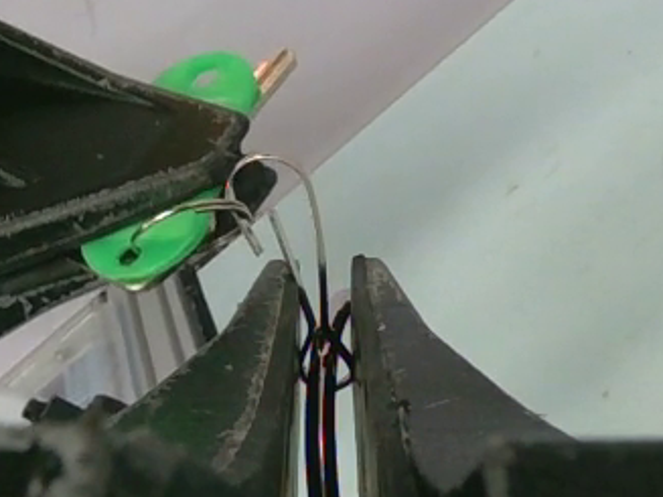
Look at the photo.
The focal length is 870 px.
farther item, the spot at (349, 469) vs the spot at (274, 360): The spot at (274, 360)
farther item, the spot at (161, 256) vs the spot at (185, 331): The spot at (185, 331)
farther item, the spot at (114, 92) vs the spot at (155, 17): The spot at (155, 17)
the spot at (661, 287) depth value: 48.3 centimetres
